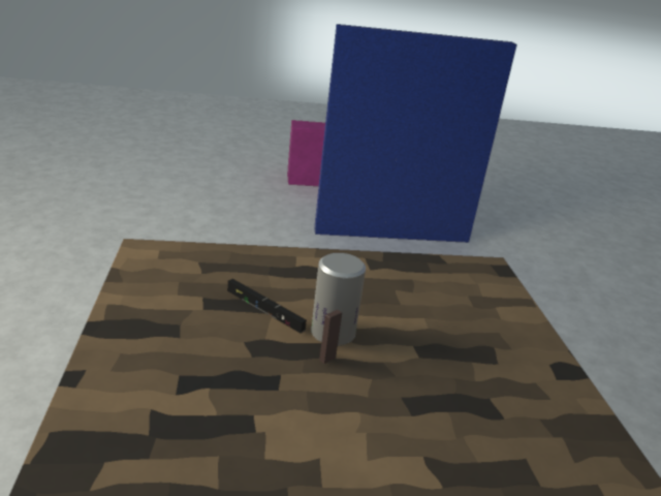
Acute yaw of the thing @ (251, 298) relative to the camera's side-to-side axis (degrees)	38
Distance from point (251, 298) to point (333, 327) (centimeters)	18.0
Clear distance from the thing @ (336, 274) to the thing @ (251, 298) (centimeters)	0.8
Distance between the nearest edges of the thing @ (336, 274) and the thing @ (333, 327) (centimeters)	1.7
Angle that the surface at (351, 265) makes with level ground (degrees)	0
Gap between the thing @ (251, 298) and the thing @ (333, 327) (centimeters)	6.2
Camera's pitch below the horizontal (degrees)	28
